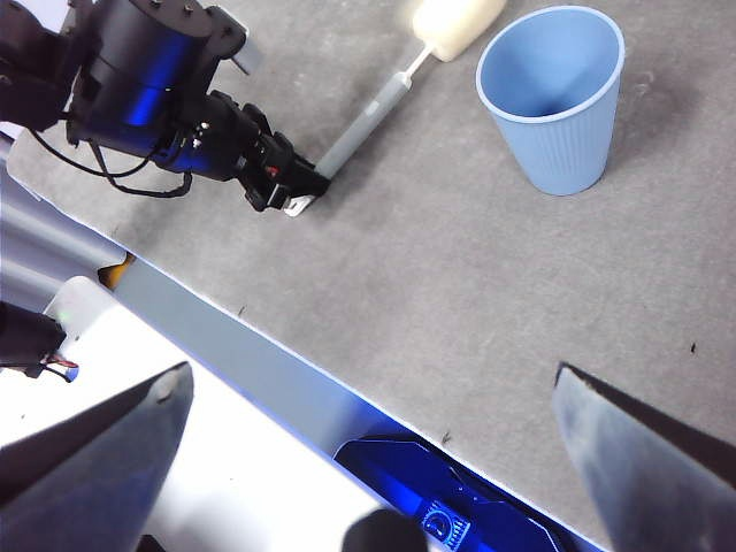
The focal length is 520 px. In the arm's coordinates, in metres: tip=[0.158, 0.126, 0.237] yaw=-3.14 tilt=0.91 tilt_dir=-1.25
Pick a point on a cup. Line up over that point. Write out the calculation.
Cup: at (547, 77)
Where the gripper would land: (511, 476)
Gap right in the image ≈ 0.062 m
Gap up in the image ≈ 0.248 m
Image right, in the arm's axes = (cos(yaw), sin(yaw)) = (cos(-3.14), sin(-3.14)) = (-1.000, -0.002)
Image up, in the arm's axes = (-sin(yaw), cos(yaw)) = (0.002, -1.000)
Move = gap right · image right + gap up · image up = 0.062 · (-1.000, -0.002) + 0.248 · (0.002, -1.000) = (-0.062, -0.248) m
Goal = tip + move = (0.158, 0.126) + (-0.062, -0.248) = (0.096, -0.122) m
Distance to move = √((-0.062)² + (-0.248)²) = 0.256 m
Already lined up (within 0.02 m)? 0.256 ≥ 0.02, so no
